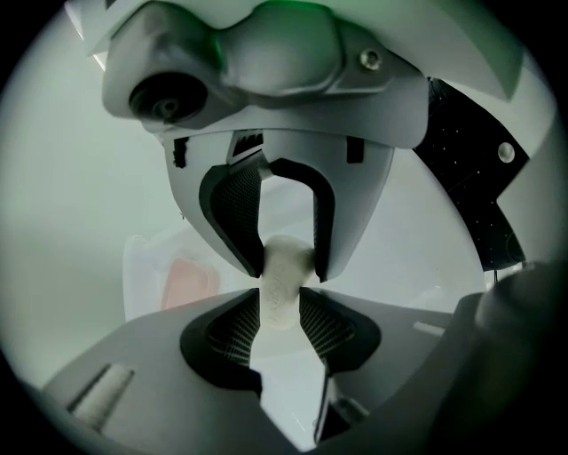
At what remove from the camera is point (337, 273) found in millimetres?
94

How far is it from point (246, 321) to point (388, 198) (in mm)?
169

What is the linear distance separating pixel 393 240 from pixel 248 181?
0.147 m

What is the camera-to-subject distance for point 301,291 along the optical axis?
8.7 centimetres

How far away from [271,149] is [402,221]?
0.144 meters

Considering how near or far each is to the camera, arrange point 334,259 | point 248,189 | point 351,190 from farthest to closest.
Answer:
point 248,189 > point 334,259 > point 351,190

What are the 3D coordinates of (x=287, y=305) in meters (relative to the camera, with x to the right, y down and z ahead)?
(0.004, 0.058, 0.089)

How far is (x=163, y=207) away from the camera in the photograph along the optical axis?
0.459 metres

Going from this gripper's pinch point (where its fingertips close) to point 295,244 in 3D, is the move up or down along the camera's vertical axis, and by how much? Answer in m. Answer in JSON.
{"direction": "up", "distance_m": 0.040}

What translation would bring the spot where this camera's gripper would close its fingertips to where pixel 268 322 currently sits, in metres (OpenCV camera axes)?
(-0.018, 0.022, -0.019)

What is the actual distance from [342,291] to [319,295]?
6.0 centimetres

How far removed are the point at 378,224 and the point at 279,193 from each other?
0.385 feet

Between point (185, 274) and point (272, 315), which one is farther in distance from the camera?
point (185, 274)

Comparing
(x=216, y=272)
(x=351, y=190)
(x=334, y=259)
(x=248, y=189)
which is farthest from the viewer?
(x=216, y=272)

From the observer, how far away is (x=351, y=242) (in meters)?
0.076

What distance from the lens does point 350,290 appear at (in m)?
0.109

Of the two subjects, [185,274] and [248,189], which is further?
[185,274]

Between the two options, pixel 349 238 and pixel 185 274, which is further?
pixel 185 274

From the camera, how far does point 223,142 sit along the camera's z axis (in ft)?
0.191

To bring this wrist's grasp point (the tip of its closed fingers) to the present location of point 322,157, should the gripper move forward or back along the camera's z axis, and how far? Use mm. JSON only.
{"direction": "back", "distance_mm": 56}

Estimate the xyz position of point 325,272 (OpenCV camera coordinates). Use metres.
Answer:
(0.032, 0.035, 0.094)

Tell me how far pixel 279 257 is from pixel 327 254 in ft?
0.110

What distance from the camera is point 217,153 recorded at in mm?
61

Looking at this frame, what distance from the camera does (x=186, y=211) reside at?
0.082m

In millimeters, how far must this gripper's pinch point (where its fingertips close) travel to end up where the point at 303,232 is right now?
57

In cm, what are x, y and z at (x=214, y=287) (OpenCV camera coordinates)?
(-8.4, 7.7, 14.7)

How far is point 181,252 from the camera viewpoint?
0.563 feet
